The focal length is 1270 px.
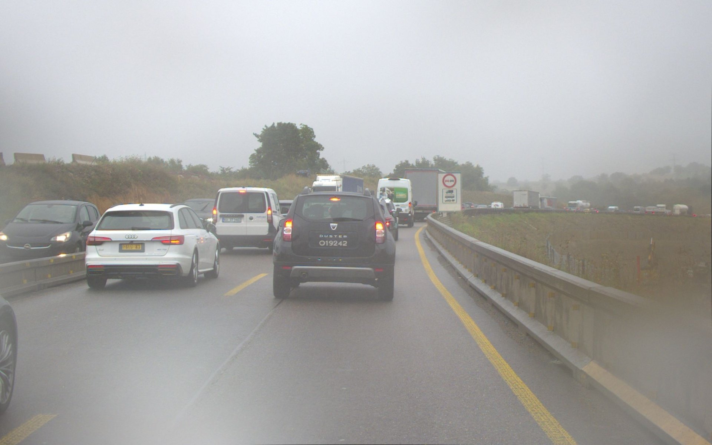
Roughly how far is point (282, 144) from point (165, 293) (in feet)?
11.9

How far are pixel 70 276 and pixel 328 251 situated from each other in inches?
176

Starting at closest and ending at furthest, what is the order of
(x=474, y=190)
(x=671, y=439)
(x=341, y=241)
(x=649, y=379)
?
1. (x=671, y=439)
2. (x=649, y=379)
3. (x=341, y=241)
4. (x=474, y=190)

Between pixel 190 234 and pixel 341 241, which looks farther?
pixel 190 234

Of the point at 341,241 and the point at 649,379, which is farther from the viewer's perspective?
the point at 341,241

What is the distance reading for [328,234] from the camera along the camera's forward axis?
1811cm

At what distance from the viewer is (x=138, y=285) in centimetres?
2013

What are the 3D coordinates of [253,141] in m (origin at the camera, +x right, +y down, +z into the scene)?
(-1.42, -1.08, 18.14)

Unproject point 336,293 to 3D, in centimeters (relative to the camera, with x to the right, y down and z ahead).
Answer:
(-24, 106, 1806)

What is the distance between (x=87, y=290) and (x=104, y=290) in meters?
0.29

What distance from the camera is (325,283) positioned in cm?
1815

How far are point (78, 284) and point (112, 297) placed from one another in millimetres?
561

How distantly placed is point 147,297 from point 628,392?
12237 millimetres

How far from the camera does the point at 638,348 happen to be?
897cm

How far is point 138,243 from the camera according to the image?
20183 mm

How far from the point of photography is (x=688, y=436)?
7421mm

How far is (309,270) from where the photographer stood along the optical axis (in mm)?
18136

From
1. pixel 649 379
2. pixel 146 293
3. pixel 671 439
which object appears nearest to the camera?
pixel 671 439

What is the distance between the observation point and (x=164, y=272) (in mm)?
20105

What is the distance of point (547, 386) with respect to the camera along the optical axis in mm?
10639

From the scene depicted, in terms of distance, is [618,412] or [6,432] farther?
[618,412]

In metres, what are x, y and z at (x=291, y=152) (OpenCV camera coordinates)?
(-0.88, -0.92, 18.08)

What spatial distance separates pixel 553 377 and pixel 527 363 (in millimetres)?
746
